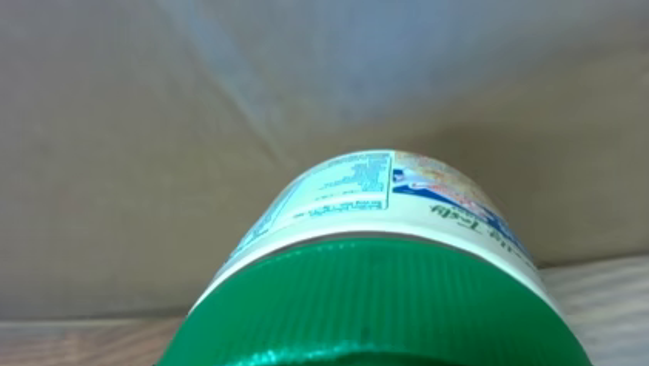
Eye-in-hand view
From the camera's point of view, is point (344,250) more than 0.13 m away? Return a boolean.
false
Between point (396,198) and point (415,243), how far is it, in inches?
0.6 in
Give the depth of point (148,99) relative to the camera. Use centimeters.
19.8 cm
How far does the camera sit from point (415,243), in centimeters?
7.4 cm
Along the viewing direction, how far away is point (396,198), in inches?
3.5 in
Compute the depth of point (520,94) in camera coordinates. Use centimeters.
16.8 cm
